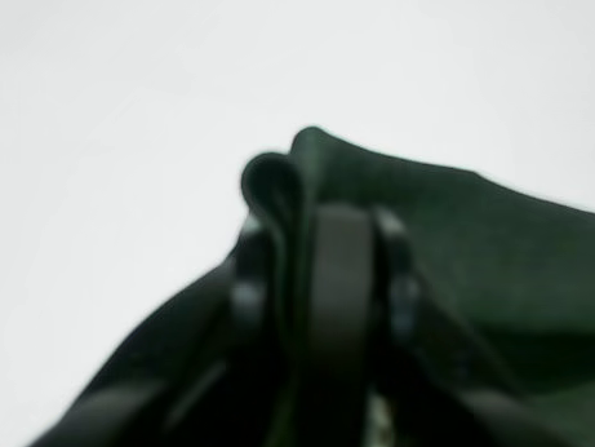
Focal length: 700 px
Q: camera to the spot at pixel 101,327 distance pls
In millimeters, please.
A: 209 millimeters
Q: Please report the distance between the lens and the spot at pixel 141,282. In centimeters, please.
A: 22.1 centimeters
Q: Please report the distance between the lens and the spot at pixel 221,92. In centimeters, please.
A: 27.2 centimeters
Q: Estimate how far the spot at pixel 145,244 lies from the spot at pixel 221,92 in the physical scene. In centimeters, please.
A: 7.3 centimeters
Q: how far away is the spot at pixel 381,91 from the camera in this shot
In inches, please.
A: 11.5 inches
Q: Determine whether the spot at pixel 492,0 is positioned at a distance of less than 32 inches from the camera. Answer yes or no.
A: yes
